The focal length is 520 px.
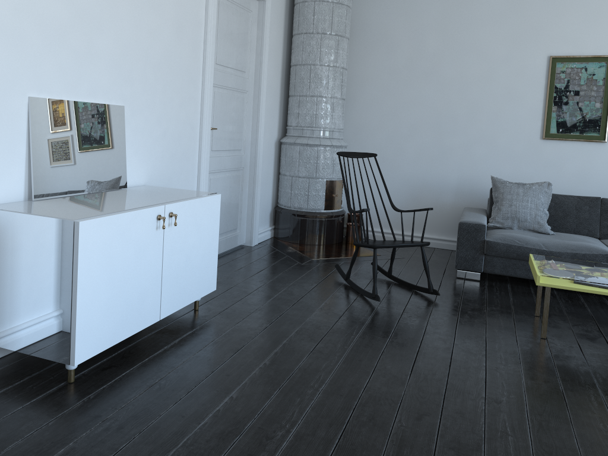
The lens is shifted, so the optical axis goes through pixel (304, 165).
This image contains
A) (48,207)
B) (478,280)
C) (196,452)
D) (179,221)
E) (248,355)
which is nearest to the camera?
(196,452)

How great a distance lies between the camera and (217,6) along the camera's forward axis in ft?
13.9

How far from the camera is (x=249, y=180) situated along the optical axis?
5072 millimetres

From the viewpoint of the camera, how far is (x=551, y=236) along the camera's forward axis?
4.48m

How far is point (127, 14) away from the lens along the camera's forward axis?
10.3 ft

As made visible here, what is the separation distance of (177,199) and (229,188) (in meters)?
3.67

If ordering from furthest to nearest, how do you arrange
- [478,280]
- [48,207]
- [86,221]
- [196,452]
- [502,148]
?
[48,207]
[502,148]
[478,280]
[86,221]
[196,452]

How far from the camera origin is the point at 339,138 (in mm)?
5445

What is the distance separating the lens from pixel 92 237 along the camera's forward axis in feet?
7.26

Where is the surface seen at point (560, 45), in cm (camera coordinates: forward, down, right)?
(508, -117, 249)

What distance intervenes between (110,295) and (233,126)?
2509mm

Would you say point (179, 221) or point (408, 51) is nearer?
point (179, 221)

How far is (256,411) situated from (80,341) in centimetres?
79

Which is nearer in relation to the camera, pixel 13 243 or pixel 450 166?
pixel 13 243

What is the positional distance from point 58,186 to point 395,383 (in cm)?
194

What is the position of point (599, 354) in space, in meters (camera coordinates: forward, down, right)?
(2.95, 1.07, 1.67)

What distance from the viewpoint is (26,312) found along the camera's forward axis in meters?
2.25

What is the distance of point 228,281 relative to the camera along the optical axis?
391 cm

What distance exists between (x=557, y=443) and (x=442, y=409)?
46cm

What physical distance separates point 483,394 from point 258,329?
125 cm

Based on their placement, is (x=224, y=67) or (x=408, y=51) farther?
(x=408, y=51)

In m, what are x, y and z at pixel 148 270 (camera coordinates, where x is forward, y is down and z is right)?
(2.61, 0.52, -0.78)

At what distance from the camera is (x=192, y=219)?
2971mm
